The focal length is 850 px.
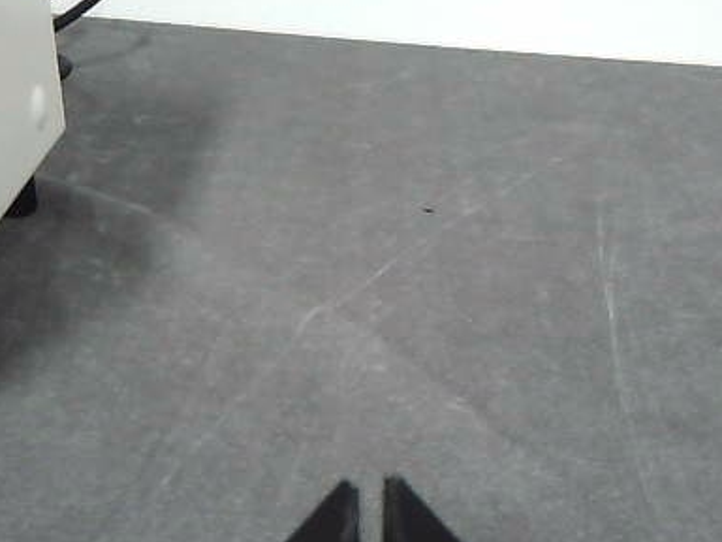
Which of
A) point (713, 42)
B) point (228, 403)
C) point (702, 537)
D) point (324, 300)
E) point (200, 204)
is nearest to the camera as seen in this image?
point (702, 537)

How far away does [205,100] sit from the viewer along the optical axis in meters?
0.555

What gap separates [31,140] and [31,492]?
17.0 centimetres

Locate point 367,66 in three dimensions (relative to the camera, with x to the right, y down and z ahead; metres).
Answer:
(0.005, -0.154, 0.645)

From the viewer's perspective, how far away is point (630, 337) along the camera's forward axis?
0.367 metres

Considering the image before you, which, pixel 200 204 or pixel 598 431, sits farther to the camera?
pixel 200 204

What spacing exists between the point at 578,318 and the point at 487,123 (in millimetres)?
226

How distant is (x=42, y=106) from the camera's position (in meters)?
0.384

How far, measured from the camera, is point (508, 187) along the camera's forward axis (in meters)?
0.486

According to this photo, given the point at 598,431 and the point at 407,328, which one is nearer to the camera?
the point at 598,431

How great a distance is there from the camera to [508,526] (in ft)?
0.886

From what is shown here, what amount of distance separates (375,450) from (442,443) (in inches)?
0.99

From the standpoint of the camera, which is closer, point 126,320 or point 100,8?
point 126,320

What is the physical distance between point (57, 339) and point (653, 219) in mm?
315

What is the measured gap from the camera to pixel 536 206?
0.468 m

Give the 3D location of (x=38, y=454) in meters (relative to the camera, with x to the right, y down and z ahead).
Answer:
(-0.106, 0.061, 0.279)

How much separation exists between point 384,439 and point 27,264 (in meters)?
0.183

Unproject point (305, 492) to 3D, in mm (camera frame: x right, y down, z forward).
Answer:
(-18, 73, 276)

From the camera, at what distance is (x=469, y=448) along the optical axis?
29.9cm

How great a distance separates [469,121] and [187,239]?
0.240 meters

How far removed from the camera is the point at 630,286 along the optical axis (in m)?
0.403

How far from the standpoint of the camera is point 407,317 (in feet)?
1.202

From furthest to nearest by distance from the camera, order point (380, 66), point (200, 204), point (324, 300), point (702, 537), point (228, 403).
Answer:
point (380, 66) > point (200, 204) > point (324, 300) > point (228, 403) > point (702, 537)
